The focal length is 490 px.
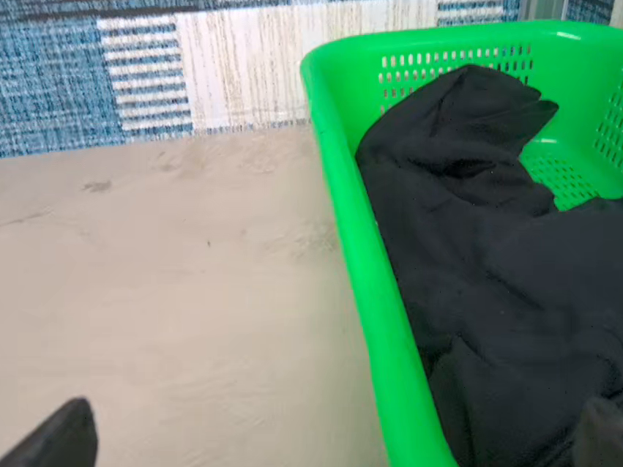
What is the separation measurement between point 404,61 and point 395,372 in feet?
0.94

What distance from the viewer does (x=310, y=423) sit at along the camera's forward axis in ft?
0.82

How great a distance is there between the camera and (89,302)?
32.0 centimetres

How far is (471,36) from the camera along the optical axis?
372mm

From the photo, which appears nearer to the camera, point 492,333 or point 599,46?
point 492,333

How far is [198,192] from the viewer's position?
407 mm

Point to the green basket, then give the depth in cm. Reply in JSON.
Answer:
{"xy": [403, 331], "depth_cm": 16.1}

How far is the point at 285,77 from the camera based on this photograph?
484 millimetres

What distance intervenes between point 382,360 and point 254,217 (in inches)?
9.21

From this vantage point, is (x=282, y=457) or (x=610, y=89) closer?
(x=282, y=457)

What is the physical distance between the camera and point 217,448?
24.5 cm

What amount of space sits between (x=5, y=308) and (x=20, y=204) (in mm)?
114

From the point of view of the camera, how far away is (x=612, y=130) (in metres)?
0.37

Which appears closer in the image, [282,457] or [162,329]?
[282,457]

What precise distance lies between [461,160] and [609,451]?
0.24m

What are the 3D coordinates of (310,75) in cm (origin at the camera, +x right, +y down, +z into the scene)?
(-0.1, -10.3, 32.9)

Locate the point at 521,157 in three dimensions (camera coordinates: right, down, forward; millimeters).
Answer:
(179, -62, 406)

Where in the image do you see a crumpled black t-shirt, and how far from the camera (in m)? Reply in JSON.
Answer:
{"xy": [593, 293], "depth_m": 0.223}

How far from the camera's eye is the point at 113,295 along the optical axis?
32.4 cm
